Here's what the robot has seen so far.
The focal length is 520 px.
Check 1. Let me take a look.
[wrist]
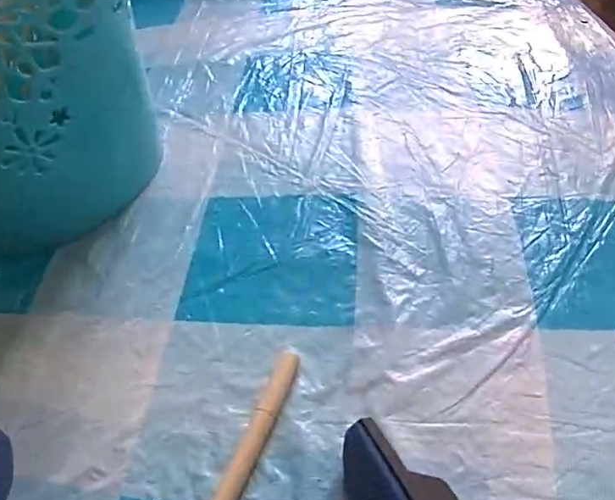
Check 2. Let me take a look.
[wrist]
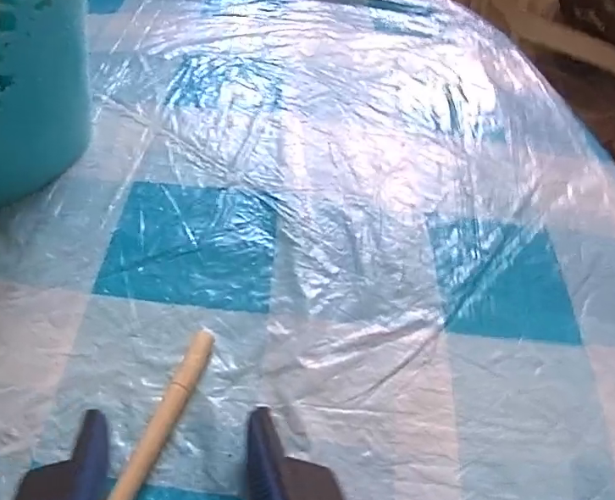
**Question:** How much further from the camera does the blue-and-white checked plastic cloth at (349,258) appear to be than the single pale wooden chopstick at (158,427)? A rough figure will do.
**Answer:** 5 cm

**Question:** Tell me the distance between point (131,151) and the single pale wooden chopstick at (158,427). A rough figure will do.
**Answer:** 12 cm

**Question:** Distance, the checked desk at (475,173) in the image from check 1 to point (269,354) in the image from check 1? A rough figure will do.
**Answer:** 10 cm

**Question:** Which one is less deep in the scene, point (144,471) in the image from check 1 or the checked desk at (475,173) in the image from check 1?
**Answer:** Point (144,471) in the image from check 1

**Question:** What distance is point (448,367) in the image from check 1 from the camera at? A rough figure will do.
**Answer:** 14 cm

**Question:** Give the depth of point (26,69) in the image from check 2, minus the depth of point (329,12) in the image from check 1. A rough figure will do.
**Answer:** -14 cm

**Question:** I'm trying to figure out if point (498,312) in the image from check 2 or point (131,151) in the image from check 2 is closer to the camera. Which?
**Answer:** Point (498,312) in the image from check 2

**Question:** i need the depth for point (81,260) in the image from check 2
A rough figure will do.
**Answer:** 16 cm

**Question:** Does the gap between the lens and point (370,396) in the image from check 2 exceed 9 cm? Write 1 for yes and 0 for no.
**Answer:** 1

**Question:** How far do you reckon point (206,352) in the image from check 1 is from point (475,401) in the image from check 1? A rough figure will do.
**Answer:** 8 cm

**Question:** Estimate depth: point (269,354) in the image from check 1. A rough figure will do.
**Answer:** 14 cm

